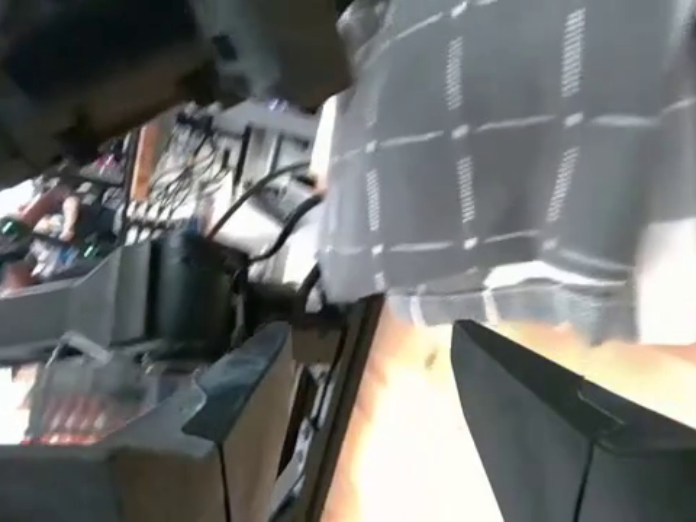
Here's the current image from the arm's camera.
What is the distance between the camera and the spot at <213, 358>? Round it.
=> 0.27m
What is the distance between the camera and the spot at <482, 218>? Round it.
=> 0.15m
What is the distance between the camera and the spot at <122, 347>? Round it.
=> 0.25m
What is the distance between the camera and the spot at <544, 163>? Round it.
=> 0.14m
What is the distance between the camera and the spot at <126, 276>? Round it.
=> 0.26m
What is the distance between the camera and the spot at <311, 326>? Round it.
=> 0.31m
